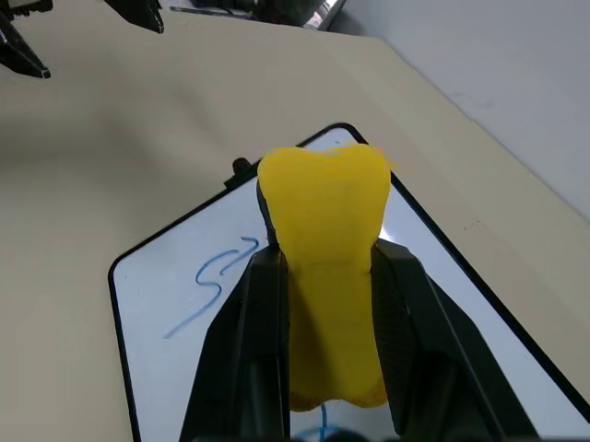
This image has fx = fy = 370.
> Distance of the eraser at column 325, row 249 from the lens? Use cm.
9.4 centimeters
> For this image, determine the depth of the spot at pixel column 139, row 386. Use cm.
21.6 centimeters
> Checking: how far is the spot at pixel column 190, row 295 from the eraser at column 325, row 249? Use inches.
6.3 inches
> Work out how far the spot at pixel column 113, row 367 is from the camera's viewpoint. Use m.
0.224 meters
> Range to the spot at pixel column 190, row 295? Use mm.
231 millimeters
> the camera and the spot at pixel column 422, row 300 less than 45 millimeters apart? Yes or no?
no
